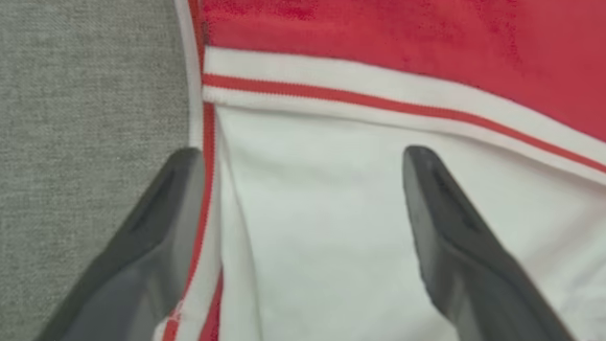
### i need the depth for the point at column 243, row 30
From the lens, the point at column 243, row 30 is about 0.146 meters away.

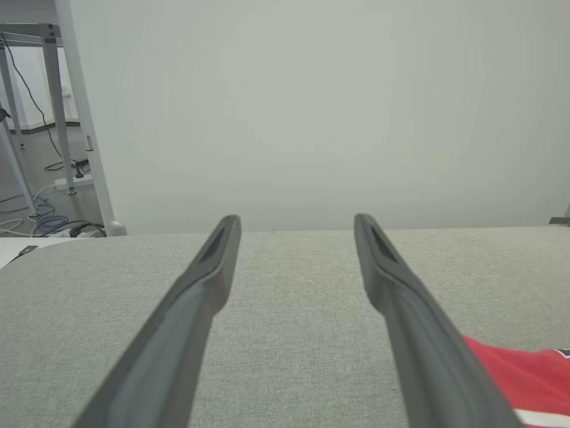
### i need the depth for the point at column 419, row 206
From the lens, the point at column 419, row 206 is about 0.724 meters away.

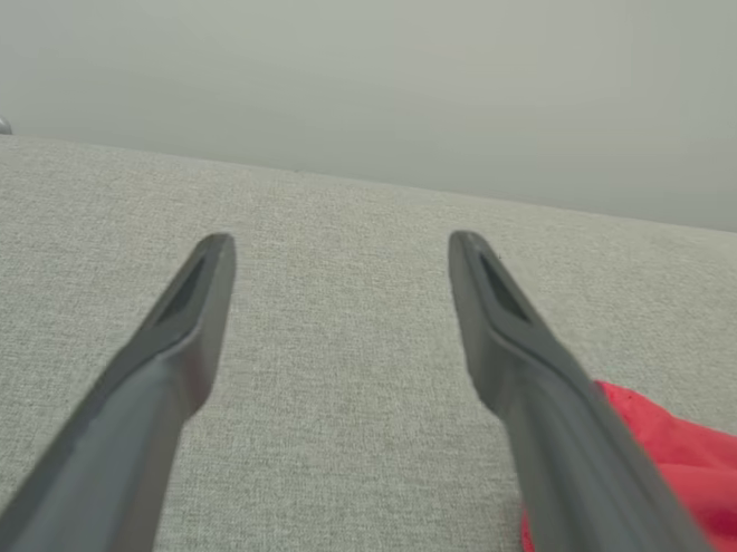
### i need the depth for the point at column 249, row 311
From the lens, the point at column 249, row 311 is about 0.291 meters away.

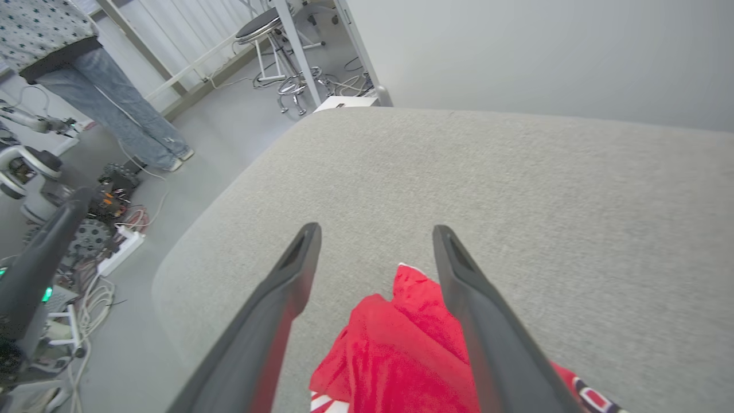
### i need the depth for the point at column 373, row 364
From the lens, the point at column 373, row 364 is about 0.213 meters away.

